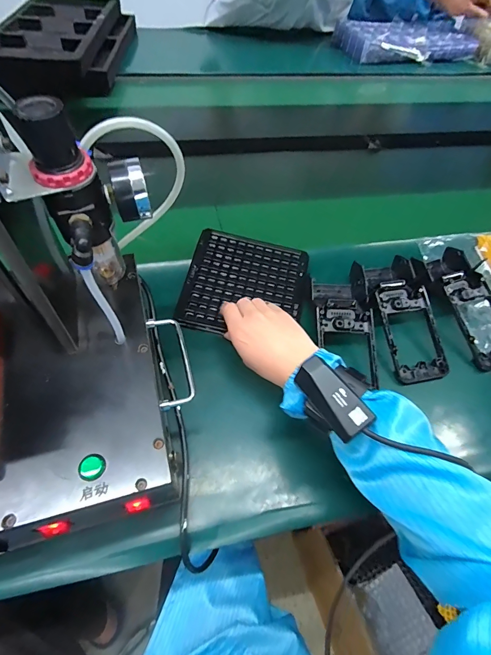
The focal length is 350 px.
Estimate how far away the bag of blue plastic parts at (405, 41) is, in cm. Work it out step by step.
Edges: (332, 41), (478, 43)
Real size ≈ 44.3 cm
Size in the image = √((478 - 332)² + (43 - 41)²) = 146 px
Distance from the camera = focal length × real size / size in the image = 350 × 44.3 / 146 = 106.2 cm
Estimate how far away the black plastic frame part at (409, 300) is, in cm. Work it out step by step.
Edges: (394, 257), (424, 382)
Real size ≈ 17.4 cm
Size in the image = √((424 - 394)² + (382 - 257)²) = 129 px
Distance from the camera = focal length × real size / size in the image = 350 × 17.4 / 129 = 47.2 cm
